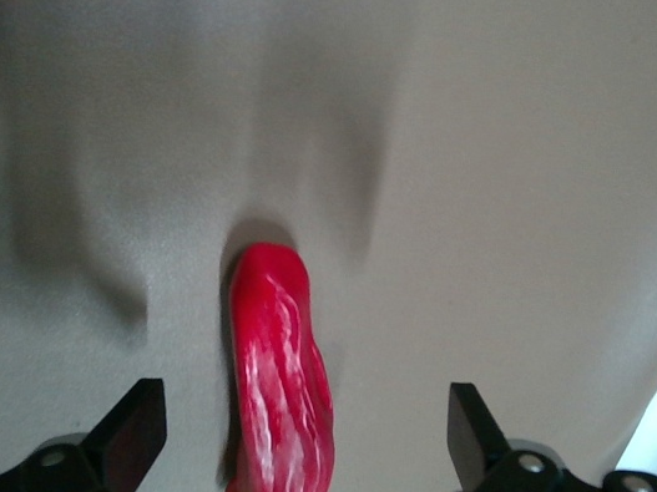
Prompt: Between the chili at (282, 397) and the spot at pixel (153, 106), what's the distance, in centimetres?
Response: Looks like 9.8 cm.

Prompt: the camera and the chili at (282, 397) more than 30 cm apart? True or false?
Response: False.

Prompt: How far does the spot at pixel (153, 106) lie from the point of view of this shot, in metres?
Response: Roughly 0.131 m.

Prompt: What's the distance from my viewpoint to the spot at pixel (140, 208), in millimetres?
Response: 141 mm.

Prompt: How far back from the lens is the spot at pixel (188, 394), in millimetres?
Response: The camera is 175 mm from the spot at pixel (188, 394).

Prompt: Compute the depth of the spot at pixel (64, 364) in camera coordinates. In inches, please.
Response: It's roughly 6.0 in from the lens.

